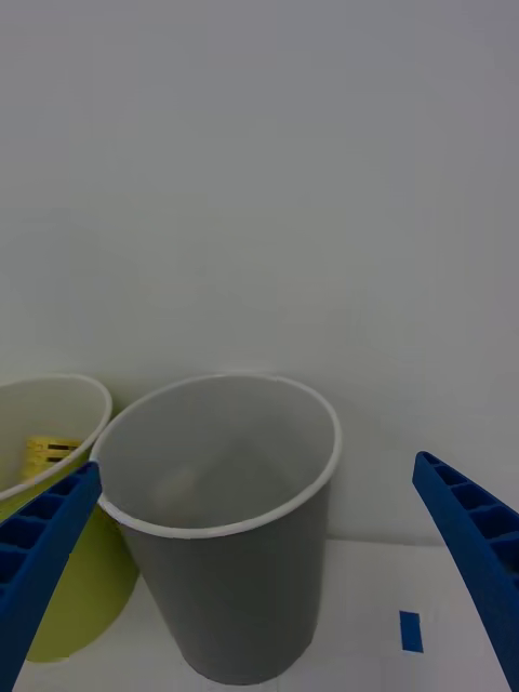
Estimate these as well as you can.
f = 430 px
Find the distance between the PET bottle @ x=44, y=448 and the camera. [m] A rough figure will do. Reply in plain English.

The z-distance from the camera to the PET bottle @ x=44, y=448 is 0.47 m.

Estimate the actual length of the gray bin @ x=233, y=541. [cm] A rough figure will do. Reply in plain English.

Lengthwise, the gray bin @ x=233, y=541 comes in at around 28 cm.

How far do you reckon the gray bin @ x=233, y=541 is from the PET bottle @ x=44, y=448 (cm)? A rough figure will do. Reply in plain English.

The straight-line distance between the gray bin @ x=233, y=541 and the PET bottle @ x=44, y=448 is 30 cm.

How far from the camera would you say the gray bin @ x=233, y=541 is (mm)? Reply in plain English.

The camera sees the gray bin @ x=233, y=541 at a depth of 272 mm.

